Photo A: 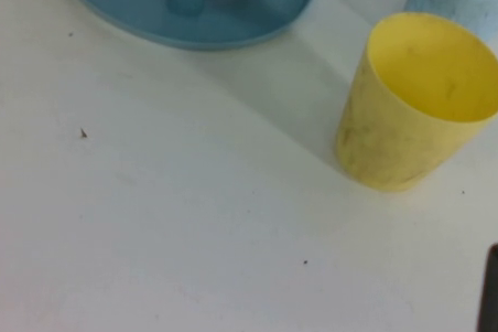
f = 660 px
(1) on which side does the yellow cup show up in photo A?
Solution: Right
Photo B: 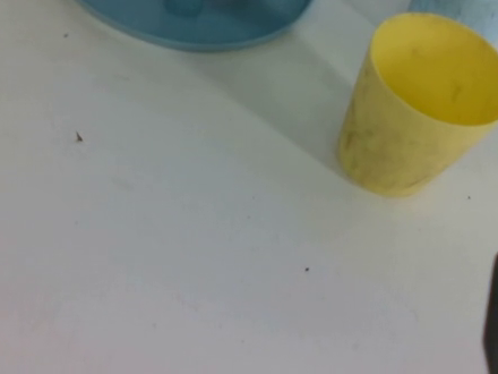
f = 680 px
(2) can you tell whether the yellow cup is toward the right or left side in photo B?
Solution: Right
